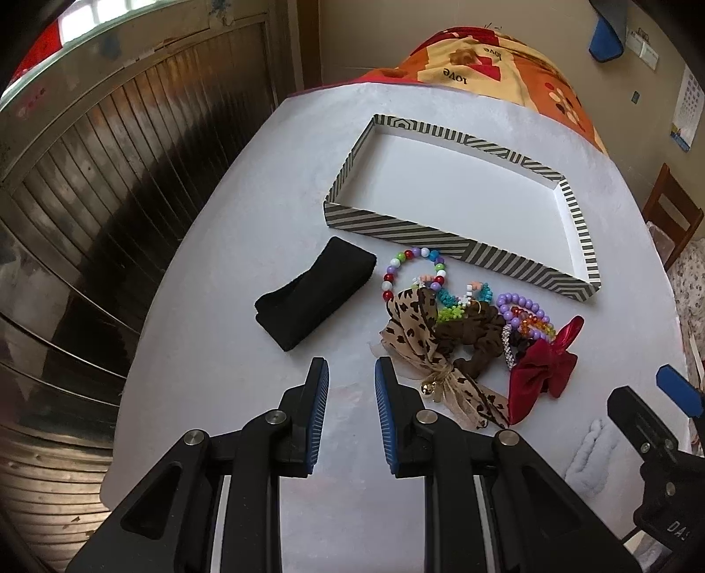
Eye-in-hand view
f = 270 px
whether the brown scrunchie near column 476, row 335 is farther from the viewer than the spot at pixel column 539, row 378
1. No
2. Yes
2
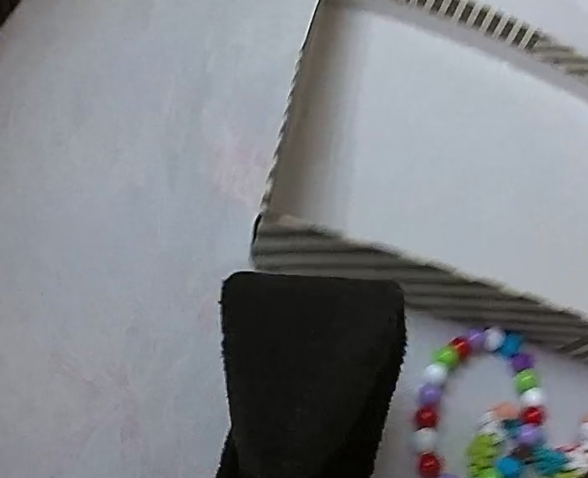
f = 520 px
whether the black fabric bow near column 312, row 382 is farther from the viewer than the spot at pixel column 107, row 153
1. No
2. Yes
1
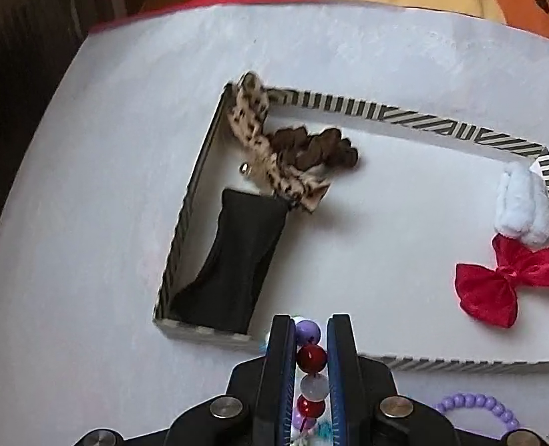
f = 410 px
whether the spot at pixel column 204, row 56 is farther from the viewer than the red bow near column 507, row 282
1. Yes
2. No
1
